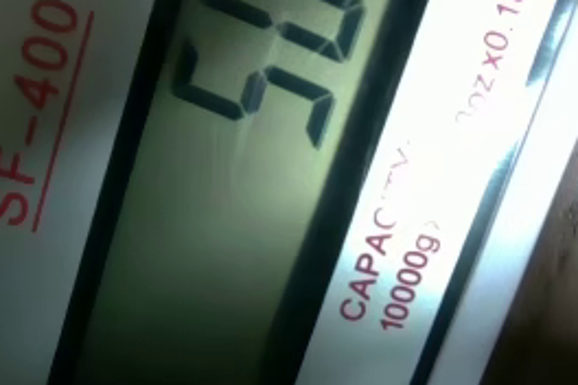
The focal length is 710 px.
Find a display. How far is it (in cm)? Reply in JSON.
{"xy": [268, 60], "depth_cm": 7.1}
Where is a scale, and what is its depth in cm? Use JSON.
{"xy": [99, 252], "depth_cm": 7.3}
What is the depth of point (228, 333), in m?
0.077
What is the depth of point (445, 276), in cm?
7.8
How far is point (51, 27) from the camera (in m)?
0.068
